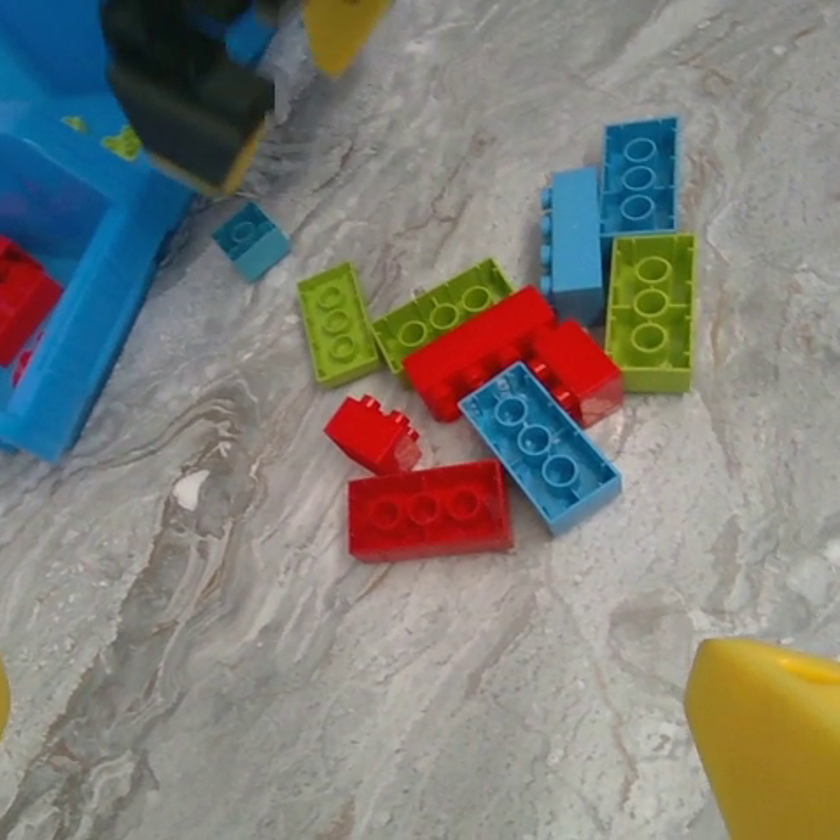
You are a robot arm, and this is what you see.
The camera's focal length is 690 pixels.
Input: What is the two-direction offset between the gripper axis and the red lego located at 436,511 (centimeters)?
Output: right: 3.7 centimeters, down: 7.8 centimeters
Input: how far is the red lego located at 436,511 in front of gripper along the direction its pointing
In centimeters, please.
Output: 16.2 centimeters
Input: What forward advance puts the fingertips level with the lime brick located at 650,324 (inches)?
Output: 7.5 inches
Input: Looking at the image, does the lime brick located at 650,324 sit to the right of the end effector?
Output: yes
